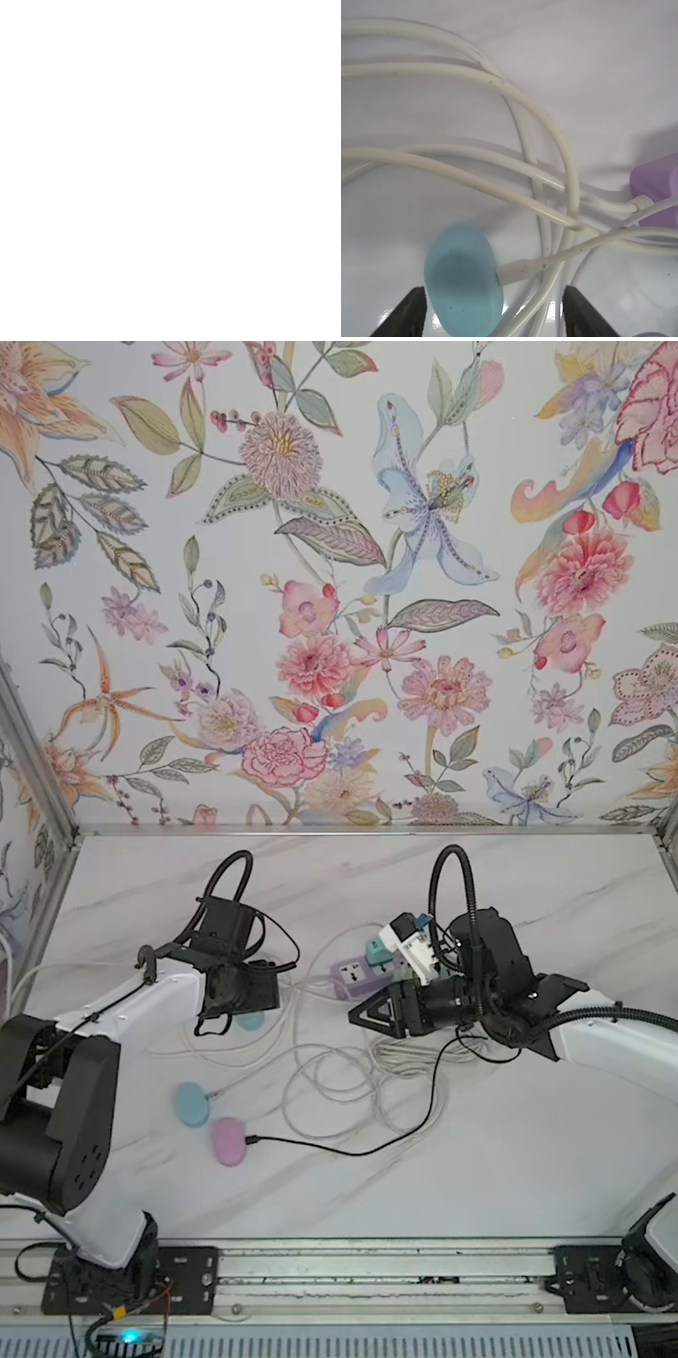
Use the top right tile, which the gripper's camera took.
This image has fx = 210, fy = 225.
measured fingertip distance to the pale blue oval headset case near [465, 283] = 2.2 centimeters
